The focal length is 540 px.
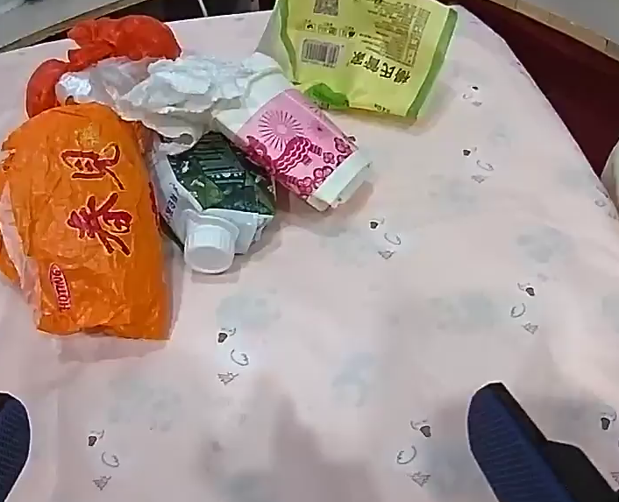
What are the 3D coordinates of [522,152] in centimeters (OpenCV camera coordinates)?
(16.0, -7.1, 37.6)

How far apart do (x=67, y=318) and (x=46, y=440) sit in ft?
0.210

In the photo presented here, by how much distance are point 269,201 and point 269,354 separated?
3.54 inches

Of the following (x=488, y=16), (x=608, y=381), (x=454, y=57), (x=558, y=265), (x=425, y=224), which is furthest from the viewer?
(x=488, y=16)

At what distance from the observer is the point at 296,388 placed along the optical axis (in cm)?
25.9

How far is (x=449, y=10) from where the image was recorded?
0.366 m

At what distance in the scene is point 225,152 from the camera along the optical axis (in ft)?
1.052

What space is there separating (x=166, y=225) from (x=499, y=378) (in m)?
0.216

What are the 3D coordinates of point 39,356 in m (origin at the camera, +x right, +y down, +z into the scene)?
(-0.149, 0.060, 0.271)

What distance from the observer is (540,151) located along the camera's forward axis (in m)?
0.376

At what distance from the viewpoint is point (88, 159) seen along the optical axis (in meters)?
0.272

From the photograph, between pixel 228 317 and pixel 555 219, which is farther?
pixel 555 219

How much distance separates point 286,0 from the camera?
0.388 meters

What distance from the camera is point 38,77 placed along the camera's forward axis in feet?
1.227

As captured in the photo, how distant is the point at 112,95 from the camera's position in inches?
13.04

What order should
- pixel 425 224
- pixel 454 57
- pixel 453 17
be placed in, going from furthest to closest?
1. pixel 454 57
2. pixel 453 17
3. pixel 425 224

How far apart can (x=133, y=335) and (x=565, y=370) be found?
8.86 inches

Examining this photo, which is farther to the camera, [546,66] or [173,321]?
[546,66]

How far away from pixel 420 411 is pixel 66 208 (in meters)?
0.202

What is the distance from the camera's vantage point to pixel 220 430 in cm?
24.3

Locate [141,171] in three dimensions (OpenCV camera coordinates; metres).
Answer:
(-0.094, -0.045, 0.292)

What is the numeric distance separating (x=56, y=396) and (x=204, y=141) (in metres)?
0.171

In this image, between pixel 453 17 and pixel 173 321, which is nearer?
pixel 173 321
